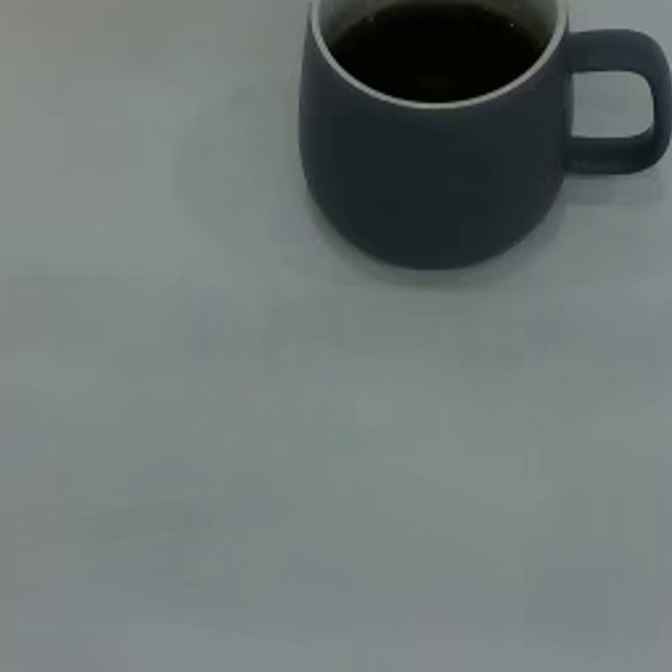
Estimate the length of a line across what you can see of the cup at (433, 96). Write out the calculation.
Actual size ≈ 10.2 cm
Opposite edges: (305, 170), (566, 20)
Size in the image = √((566 - 305)² + (170 - 20)²) = 301 px
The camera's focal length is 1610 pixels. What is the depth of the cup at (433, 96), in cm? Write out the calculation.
Distance = focal length × actual size / size in the image = 1610 × 10.2 / 301 = 54.6 cm
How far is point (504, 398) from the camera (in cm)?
54.2
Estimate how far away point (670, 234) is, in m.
0.58
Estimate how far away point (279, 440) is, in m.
0.54
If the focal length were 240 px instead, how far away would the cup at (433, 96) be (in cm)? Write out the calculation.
Distance = focal length × actual size / size in the image = 240 × 10.2 / 301 = 8.1 cm
